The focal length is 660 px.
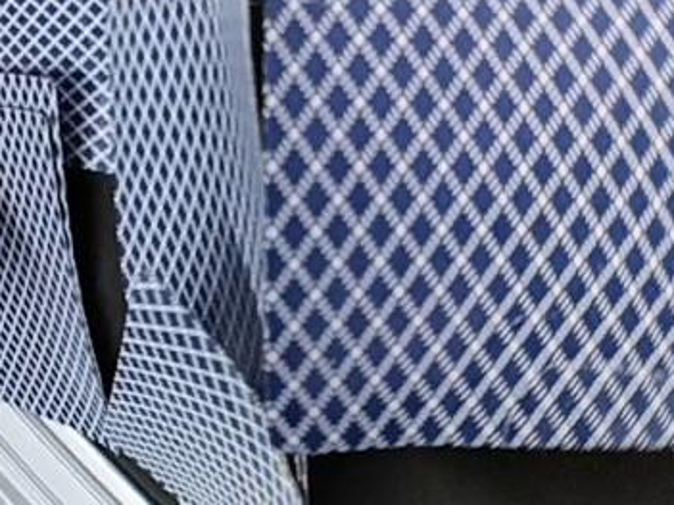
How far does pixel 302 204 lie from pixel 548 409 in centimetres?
3.5

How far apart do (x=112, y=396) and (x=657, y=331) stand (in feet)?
0.38

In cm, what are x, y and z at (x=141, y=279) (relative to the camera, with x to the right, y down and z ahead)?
(-3.7, 0.5, 11.9)

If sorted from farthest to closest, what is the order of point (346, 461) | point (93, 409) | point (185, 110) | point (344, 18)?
point (93, 409) → point (346, 461) → point (185, 110) → point (344, 18)

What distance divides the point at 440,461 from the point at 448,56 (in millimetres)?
75

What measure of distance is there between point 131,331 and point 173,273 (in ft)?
0.07

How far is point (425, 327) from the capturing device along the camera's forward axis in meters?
0.07

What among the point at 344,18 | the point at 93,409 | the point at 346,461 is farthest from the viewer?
the point at 93,409

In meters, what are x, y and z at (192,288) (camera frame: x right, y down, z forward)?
(-0.025, 0.006, 0.112)

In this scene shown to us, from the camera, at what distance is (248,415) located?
11.5cm

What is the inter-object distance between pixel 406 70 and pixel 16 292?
0.375ft

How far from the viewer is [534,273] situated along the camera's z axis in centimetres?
6.5

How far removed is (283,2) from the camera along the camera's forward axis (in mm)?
61

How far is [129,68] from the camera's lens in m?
0.10

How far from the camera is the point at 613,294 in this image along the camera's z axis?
6.5cm

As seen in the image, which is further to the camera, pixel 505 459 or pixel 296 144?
pixel 505 459

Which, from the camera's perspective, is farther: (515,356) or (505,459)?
(505,459)

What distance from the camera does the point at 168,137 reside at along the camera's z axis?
0.342 feet

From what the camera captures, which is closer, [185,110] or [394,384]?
[394,384]

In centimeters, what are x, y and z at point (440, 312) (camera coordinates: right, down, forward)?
(1.1, 0.6, 6.7)

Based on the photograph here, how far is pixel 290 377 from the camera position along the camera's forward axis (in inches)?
2.71

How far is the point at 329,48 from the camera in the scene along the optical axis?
0.06m
